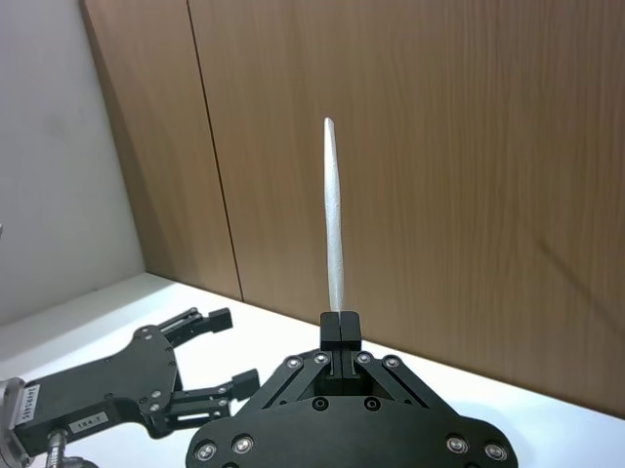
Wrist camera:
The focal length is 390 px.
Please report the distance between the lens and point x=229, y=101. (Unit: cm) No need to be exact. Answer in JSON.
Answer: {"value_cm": 56}
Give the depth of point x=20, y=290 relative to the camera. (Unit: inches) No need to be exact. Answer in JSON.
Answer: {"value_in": 30}
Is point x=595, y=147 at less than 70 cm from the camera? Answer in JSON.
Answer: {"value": true}
